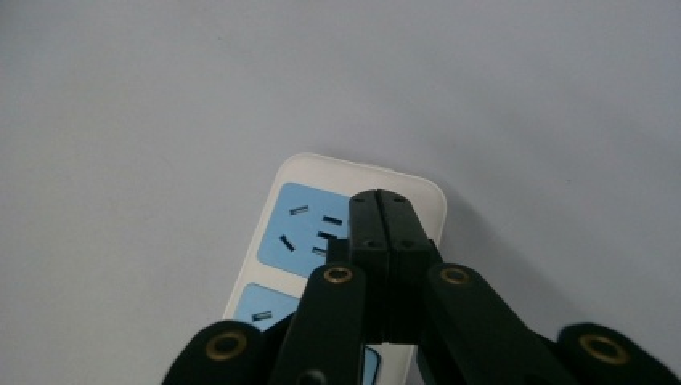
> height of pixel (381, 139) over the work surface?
0.0cm
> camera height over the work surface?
15.8cm
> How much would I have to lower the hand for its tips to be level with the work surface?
4.9cm
